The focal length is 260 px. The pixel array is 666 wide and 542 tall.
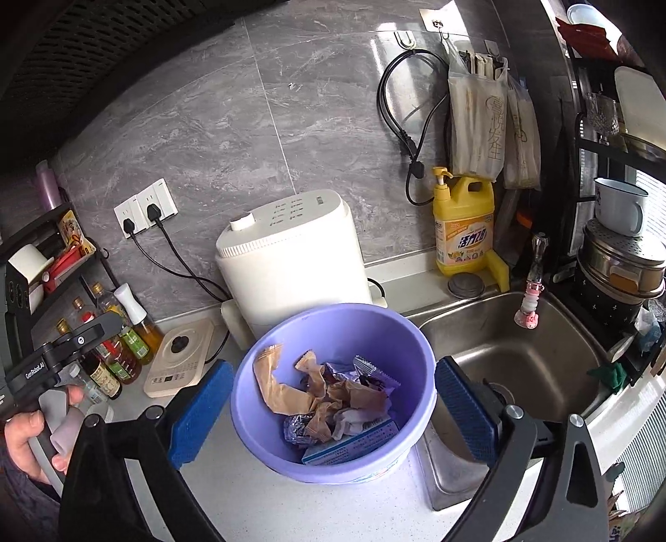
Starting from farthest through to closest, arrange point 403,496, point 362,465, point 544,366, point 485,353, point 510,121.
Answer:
point 485,353
point 544,366
point 510,121
point 403,496
point 362,465

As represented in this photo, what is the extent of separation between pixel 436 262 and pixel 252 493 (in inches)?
22.61

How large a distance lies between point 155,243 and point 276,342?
44.3 centimetres

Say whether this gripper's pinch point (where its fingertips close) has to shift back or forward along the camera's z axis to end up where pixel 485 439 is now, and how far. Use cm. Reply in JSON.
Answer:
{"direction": "back", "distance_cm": 7.1}

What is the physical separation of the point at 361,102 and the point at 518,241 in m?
0.475

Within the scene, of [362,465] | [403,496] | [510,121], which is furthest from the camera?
[510,121]

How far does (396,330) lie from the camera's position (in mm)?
256

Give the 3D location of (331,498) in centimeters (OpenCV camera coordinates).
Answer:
(-0.2, 26.7, 23.9)

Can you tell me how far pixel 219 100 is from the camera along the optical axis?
0.357m

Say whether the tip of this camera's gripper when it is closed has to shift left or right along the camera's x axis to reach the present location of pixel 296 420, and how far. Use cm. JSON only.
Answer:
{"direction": "left", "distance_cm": 4.2}

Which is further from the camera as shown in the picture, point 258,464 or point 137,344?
point 137,344

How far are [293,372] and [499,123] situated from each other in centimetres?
55.2

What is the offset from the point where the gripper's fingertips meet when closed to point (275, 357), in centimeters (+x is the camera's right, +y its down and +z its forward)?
(-6.2, 3.9, 13.1)

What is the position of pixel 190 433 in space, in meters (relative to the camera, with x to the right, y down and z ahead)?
(-0.048, 0.050, 0.066)

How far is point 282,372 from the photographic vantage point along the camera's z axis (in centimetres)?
29.2

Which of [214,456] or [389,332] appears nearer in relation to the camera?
[389,332]

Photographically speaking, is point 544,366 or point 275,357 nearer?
point 275,357

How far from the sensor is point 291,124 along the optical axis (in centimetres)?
40.5

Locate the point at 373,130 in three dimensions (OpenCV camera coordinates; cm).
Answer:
(7.8, -29.9, 42.3)

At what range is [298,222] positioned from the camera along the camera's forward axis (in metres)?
0.297

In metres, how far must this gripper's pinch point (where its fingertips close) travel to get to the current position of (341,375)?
0.182

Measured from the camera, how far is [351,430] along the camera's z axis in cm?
23.4

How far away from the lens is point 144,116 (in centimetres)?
33.5

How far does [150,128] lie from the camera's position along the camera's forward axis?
0.353m

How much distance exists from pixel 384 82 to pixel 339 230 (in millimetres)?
336

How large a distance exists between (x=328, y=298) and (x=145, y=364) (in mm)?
583

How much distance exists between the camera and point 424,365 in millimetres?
200
